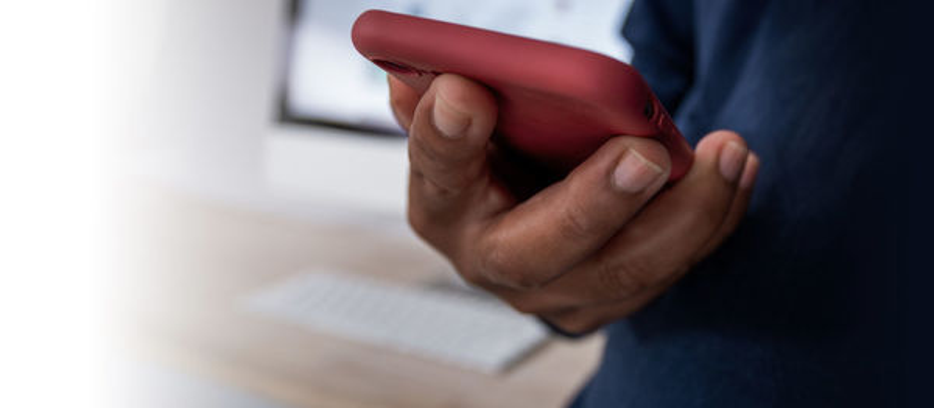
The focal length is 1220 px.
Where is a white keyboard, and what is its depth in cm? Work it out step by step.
Location: (403, 316)
Edges: (248, 298), (540, 341)
Span in pixels = √((540 - 248)² + (341 - 298)²) = 295 px
Real span ≈ 23.2 cm
Distance = focal length · real span / span in pixels = 1220 · 23.2 / 295 = 95.9 cm
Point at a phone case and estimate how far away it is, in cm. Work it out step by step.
Location: (526, 87)
Edges: (355, 25), (691, 153)
Span in pixels = √((691 - 355)² + (153 - 25)²) = 360 px
Real span ≈ 12.3 cm
Distance = focal length · real span / span in pixels = 1220 · 12.3 / 360 = 41.7 cm
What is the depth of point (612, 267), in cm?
52.4
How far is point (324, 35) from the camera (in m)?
1.167
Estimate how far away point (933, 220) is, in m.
0.483
